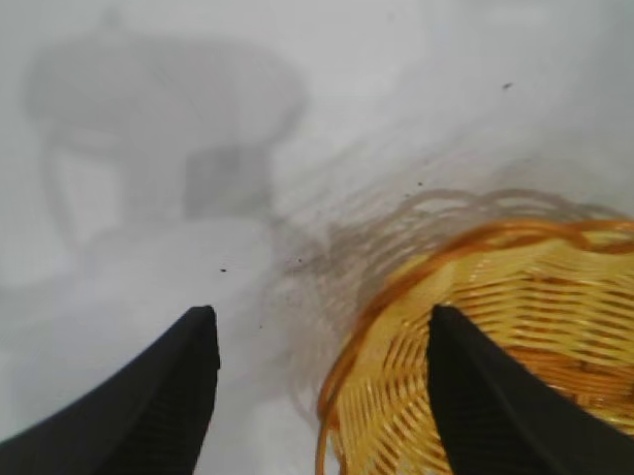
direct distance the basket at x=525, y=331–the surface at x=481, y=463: 105 mm
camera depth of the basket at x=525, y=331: 185 mm
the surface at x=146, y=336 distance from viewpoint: 179 mm
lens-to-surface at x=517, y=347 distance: 187 mm
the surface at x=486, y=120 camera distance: 177 mm
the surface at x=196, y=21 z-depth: 163 mm
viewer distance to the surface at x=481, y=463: 90 mm
